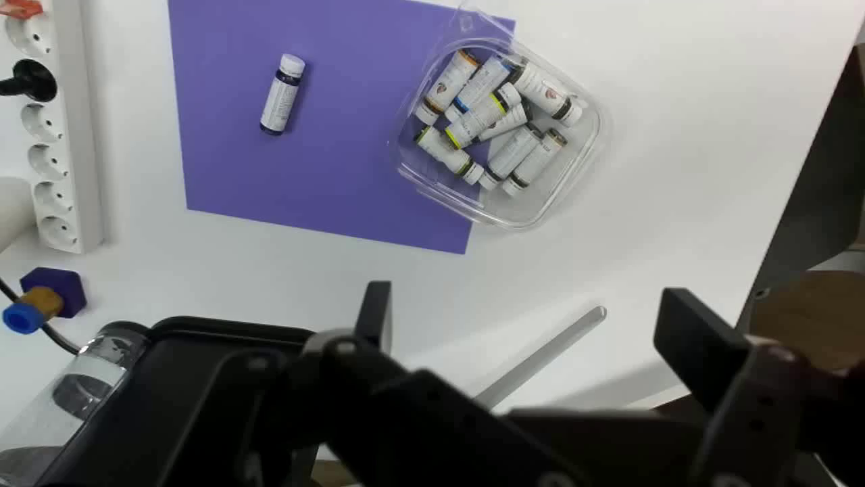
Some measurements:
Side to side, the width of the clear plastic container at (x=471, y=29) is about 0.199 m.
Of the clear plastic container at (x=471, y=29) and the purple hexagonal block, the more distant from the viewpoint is the purple hexagonal block.
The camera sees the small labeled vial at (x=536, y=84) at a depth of 0.466 m.
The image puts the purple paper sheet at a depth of 0.549 m.
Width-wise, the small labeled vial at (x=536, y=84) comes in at 0.029 m.
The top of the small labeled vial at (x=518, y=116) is 0.035 m above the tabletop.
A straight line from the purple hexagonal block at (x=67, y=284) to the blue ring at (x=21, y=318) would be 0.060 m long.
